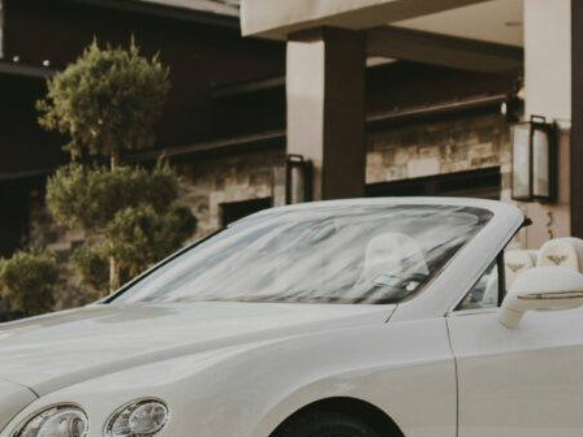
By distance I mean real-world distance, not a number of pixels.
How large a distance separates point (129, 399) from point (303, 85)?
1260 centimetres

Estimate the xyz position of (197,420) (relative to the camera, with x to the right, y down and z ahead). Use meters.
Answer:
(-0.28, 0.60, 4.57)

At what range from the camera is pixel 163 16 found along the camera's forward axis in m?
30.1

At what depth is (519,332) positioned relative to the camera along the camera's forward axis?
5.54 meters

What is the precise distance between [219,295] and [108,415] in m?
1.39

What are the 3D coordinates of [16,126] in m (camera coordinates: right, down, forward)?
(-4.94, -1.64, 28.04)

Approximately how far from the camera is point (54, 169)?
2785 cm

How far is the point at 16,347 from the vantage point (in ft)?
16.9

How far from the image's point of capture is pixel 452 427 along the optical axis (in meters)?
5.21

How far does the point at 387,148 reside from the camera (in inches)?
812

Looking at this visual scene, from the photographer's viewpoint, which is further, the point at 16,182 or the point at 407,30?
the point at 16,182

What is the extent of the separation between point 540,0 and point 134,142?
348 inches

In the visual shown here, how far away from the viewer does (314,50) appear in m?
16.8

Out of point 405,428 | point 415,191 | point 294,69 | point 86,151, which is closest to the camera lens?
point 405,428

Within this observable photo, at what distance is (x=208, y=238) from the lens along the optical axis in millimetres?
6746

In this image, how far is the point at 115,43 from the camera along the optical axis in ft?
97.7

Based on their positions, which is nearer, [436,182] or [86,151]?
[436,182]

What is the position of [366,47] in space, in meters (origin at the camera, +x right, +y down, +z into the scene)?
(0.84, -1.91, 17.30)

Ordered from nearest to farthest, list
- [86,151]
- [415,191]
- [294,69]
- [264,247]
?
[264,247], [294,69], [415,191], [86,151]

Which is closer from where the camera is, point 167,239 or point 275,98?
point 167,239

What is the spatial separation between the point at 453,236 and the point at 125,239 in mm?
14452

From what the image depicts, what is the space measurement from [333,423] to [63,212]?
1638 cm

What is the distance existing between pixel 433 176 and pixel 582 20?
19.4 feet
